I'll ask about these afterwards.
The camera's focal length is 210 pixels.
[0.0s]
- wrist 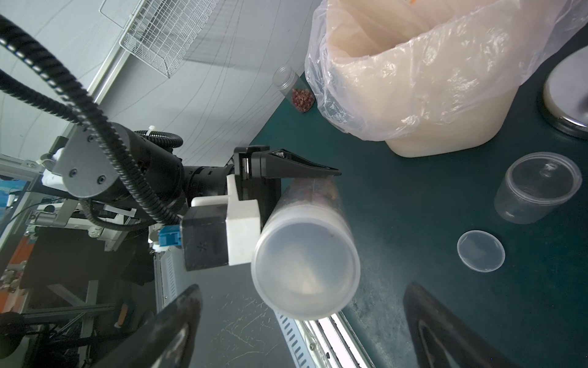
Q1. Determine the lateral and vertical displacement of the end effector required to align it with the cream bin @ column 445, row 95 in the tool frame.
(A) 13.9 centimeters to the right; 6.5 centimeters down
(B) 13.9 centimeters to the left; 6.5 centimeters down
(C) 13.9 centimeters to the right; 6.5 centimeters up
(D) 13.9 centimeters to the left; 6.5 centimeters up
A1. C

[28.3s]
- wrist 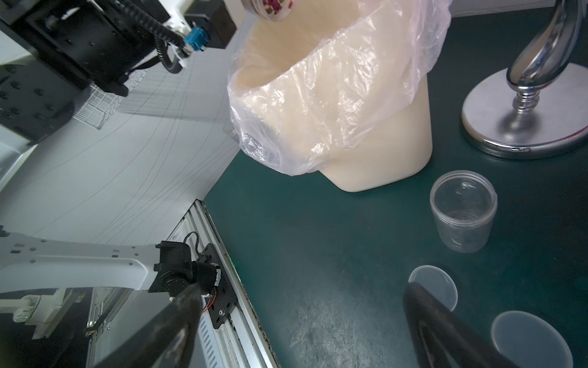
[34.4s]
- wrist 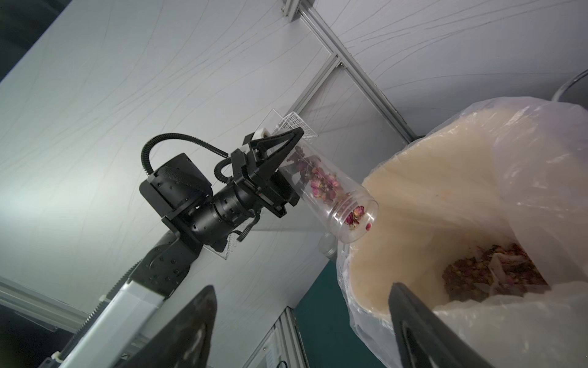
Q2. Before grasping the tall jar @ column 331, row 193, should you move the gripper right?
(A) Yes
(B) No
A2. A

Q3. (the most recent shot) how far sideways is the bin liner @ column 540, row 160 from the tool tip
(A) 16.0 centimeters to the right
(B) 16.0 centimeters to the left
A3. A

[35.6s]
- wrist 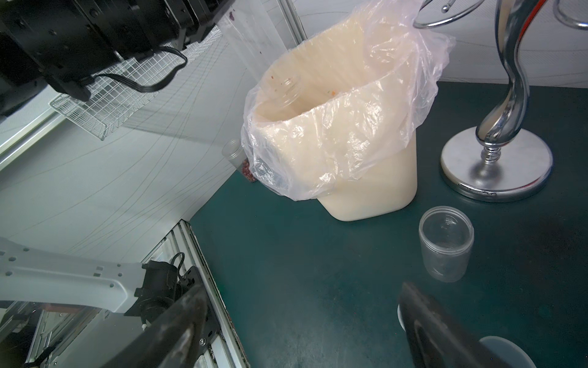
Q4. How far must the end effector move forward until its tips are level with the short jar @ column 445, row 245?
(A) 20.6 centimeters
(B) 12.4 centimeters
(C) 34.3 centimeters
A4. B

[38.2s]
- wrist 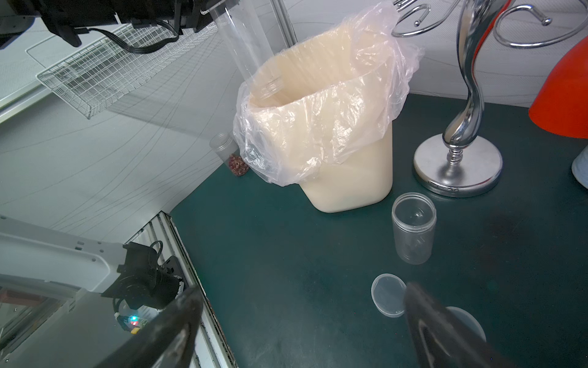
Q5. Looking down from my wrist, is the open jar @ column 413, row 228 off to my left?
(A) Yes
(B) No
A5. B

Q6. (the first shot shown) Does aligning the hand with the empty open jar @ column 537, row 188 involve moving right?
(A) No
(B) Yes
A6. B

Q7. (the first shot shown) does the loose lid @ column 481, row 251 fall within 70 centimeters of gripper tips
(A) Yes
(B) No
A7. A

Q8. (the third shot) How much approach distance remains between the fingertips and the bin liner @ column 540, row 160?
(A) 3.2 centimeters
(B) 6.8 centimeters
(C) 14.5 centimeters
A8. B

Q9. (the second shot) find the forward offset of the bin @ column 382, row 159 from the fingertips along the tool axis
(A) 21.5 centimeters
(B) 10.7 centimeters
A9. A

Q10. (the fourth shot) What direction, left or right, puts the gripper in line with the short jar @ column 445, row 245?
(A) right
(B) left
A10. A

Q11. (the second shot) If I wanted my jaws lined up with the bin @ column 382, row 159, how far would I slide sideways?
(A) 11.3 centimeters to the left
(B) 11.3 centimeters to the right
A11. B

